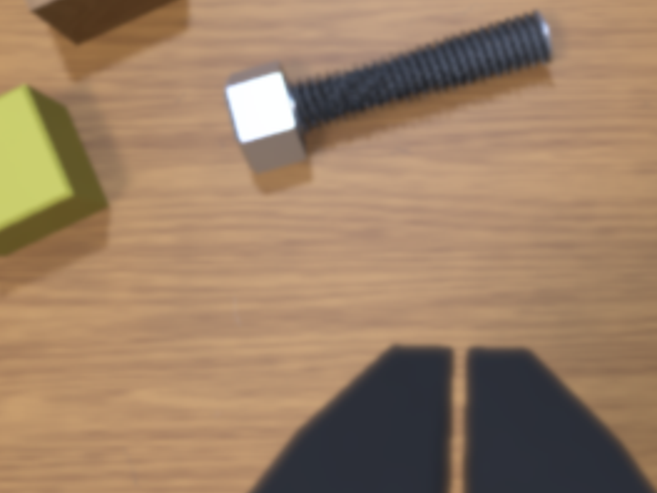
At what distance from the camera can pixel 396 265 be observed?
0.961ft

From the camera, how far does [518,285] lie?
0.948 ft

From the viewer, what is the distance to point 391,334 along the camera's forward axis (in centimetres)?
29.2

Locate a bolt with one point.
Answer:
(294, 110)

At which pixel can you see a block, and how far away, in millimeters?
(8, 173), 273 millimeters

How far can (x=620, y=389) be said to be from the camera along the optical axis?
0.932ft
